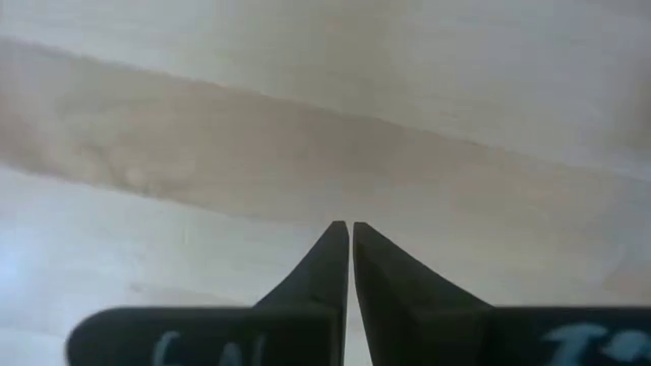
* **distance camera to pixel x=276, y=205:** 12.0 cm
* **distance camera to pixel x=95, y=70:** 10.4 cm
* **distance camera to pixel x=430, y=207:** 11.6 cm
